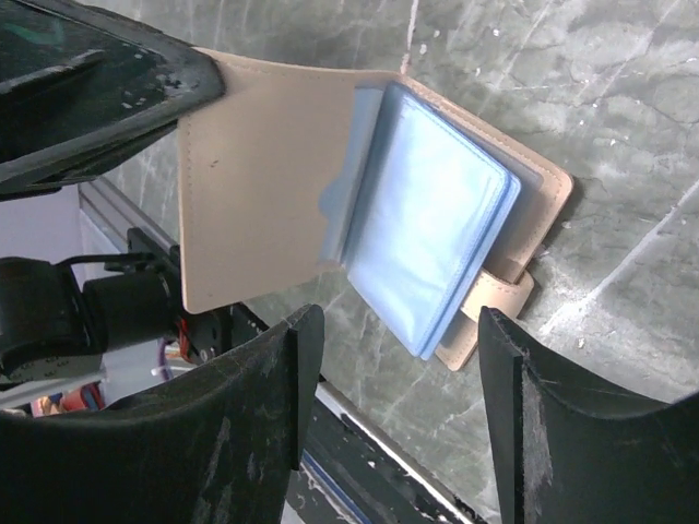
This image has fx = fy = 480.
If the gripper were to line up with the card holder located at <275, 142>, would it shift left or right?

Going by the photo, left.

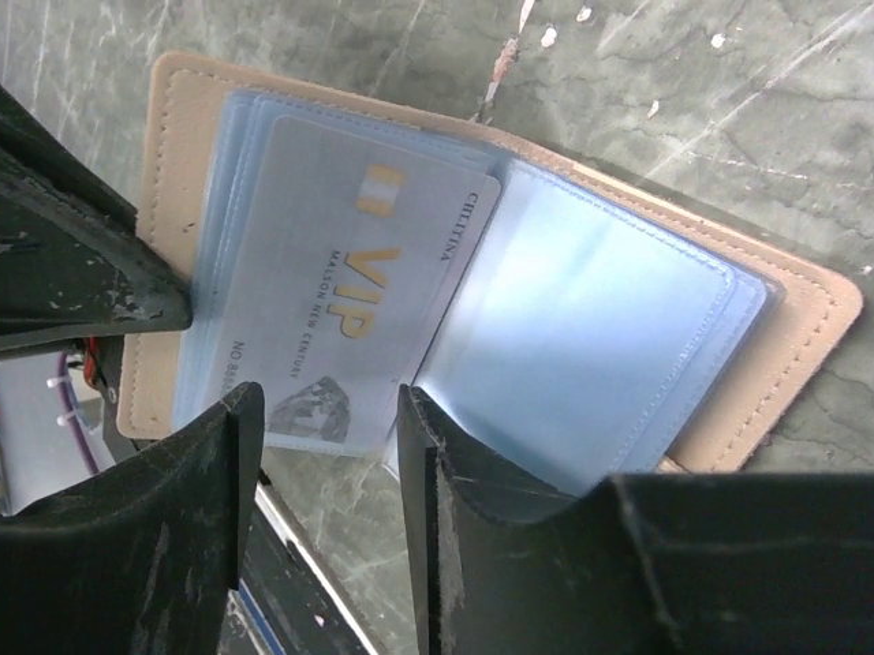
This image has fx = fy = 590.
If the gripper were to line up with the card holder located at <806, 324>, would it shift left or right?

Going by the photo, right.

